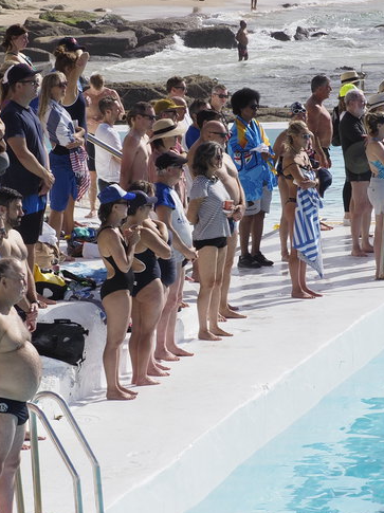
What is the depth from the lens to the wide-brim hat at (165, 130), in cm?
3360.0
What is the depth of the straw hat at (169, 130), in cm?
3360.0
